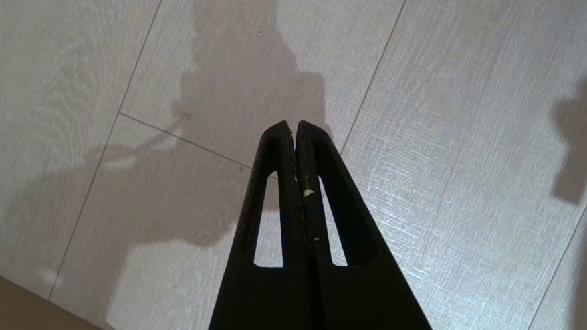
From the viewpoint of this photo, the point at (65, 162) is 384 mm away.
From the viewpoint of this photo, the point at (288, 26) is 366 mm away.
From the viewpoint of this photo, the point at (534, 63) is 361 mm away.
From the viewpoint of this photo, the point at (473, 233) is 371 mm away.
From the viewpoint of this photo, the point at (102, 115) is 380 mm away.
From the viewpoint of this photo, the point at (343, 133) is 370 mm away.
